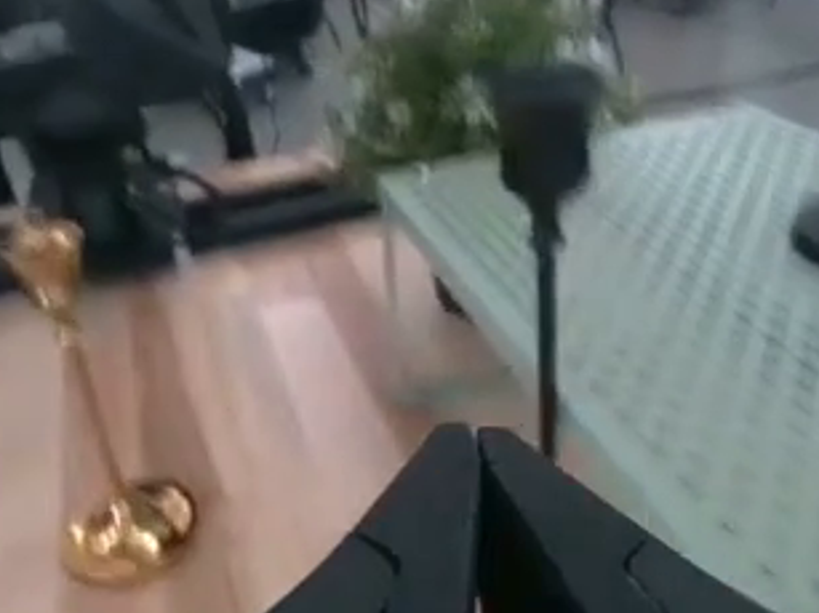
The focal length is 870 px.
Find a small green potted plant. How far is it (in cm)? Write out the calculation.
Position in the image: (484, 17)
Edges: (347, 93), (599, 25)
Span in the image = sqrt((599 - 347)^2 + (93 - 25)^2) = 261 px
Actual span ≈ 14.2 cm
Distance from the camera = focal length * actual span / span in the image = 870 * 14.2 / 261 = 47.3 cm
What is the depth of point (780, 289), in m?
0.307
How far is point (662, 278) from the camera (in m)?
0.321
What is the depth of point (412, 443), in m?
0.462
